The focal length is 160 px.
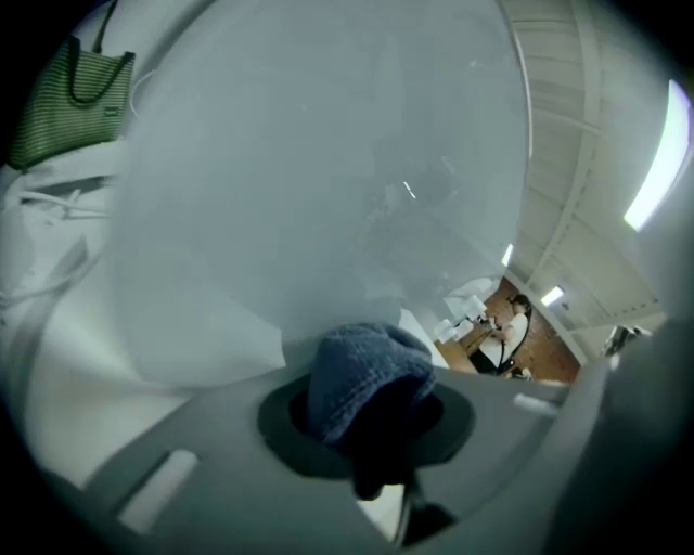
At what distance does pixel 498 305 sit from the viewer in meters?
3.314

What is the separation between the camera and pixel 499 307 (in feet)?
10.747
